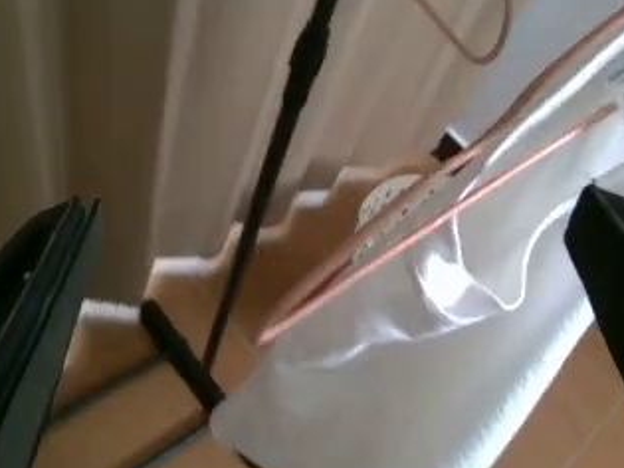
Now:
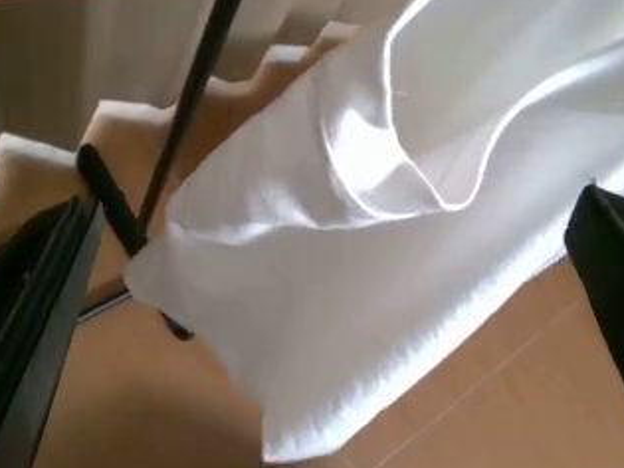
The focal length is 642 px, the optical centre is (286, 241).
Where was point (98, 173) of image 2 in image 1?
[160, 325]
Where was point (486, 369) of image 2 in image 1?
[553, 466]
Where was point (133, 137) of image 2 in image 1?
[186, 288]
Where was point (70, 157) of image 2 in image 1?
[134, 313]
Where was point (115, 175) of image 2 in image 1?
[176, 325]
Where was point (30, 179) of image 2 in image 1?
[101, 338]
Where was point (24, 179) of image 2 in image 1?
[96, 339]
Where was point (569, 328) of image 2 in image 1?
out of view
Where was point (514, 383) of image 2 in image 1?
out of view
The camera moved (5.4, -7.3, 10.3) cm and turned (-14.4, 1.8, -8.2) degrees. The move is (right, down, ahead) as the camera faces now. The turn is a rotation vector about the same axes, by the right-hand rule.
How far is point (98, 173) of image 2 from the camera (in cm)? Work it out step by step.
In image 1: (160, 325)
Lens distortion: small
With the camera's turn undone = (160, 325) rotated by (14.4, -1.8, 8.2) degrees = (139, 143)
Disparity in x = 139 - 98 = 41 px
Pixels from centre = 139 - 286 = -147 px
Depth = (focal length * move right - pixels from centre * move ahead) / disparity = (642 * 5.4 - (-147) * 10.3) / 41 = (3466.8 - (-1514.1)) / 41 = 4980.9 / 41 = 121.5 cm
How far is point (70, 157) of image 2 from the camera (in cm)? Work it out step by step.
In image 1: (134, 313)
Lens distortion: small
With the camera's turn undone = (134, 313) rotated by (14.4, -1.8, 8.2) degrees = (114, 127)
Disparity in x = 114 - 70 = 44 px
Pixels from centre = 114 - 286 = -172 px
Depth = (focal length * move right - pixels from centre * move ahead) / disparity = (642 * 5.4 - (-172) * 10.3) / 44 = (3466.8 - (-1771.6)) / 44 = 5238.4 / 44 = 119.1 cm
